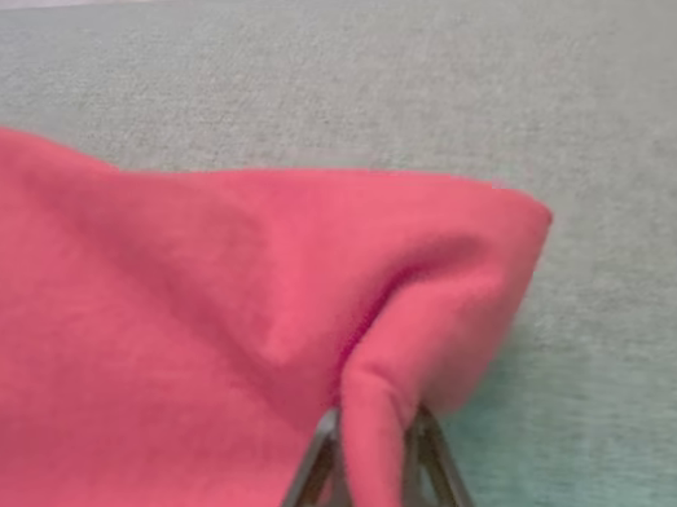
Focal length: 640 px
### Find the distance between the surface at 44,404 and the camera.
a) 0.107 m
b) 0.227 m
a)

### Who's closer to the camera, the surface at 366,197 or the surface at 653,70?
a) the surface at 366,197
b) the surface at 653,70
a)

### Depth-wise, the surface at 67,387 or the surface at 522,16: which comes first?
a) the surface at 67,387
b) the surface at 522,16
a)

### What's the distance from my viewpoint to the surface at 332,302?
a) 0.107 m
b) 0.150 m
a)

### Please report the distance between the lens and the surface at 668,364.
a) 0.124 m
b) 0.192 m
a)

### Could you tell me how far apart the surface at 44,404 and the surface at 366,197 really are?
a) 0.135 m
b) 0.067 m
b)

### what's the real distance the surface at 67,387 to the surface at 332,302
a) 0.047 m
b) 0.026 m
a)

